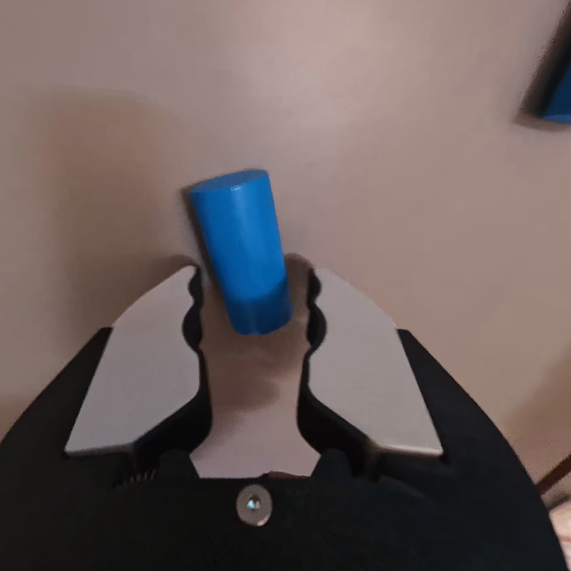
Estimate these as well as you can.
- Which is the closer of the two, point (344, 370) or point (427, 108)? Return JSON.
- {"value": "point (344, 370)"}
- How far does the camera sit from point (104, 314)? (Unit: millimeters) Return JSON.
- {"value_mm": 144}
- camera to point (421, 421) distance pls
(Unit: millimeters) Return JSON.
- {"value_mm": 70}
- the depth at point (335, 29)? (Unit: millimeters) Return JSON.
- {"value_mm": 112}
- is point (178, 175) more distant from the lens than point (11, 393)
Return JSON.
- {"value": false}
